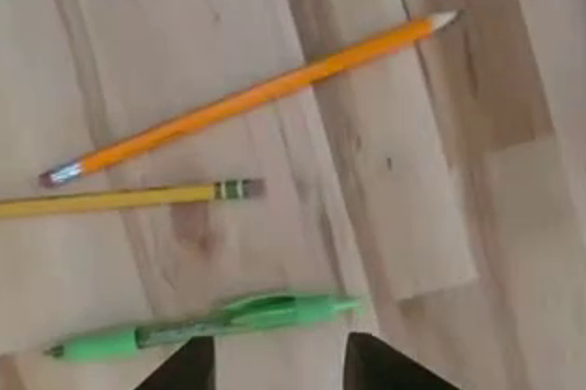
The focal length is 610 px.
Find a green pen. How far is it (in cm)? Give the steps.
Pixel: (268, 311)
Endpoints: (47, 351), (349, 298)
Size in pixels = sqrt((349 - 47)^2 + (351 - 298)^2) = 307 px
Physical size: about 13.6 cm
Depth = focal length * physical size / size in pixels = 610 * 13.6 / 307 = 27.0 cm
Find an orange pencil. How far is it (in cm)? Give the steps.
Pixel: (417, 30)
Endpoints: (43, 184), (456, 14)
Size in pixels = sqrt((456 - 43)^2 + (184 - 14)^2) = 447 px
Physical size: about 18.7 cm
Depth = focal length * physical size / size in pixels = 610 * 18.7 / 447 = 25.5 cm
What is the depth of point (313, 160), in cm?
25.4
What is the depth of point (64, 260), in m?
0.273
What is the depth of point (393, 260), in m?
0.251
